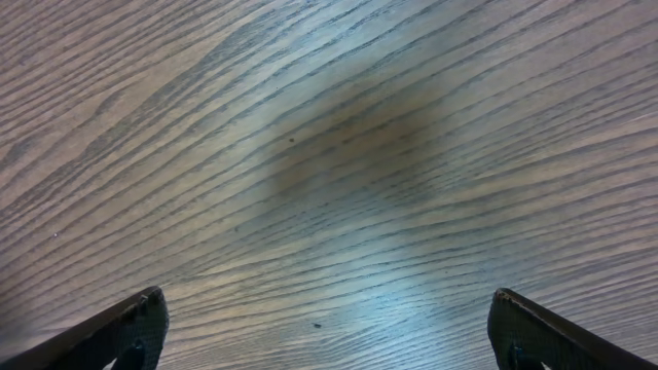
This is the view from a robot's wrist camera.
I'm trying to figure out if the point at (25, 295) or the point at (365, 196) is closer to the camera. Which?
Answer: point at (365, 196)
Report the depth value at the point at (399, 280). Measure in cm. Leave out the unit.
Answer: 20.1
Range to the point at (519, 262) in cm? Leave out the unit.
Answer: 18.9
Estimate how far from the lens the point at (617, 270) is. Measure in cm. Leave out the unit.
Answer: 18.4
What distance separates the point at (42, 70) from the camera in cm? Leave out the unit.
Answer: 18.6
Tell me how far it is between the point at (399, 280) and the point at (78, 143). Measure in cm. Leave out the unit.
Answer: 20.8
